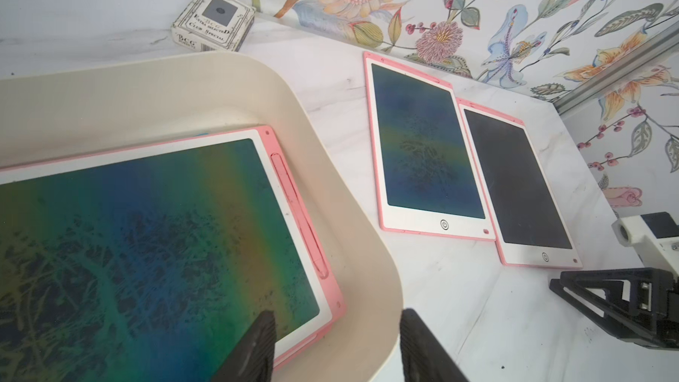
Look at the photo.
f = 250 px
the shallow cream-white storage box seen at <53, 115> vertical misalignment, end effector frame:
4.8 cm up
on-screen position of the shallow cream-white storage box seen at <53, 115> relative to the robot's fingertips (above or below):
Above
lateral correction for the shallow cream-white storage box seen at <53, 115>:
Left
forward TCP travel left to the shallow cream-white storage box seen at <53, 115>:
11.1 cm
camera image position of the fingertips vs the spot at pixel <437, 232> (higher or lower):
Lower
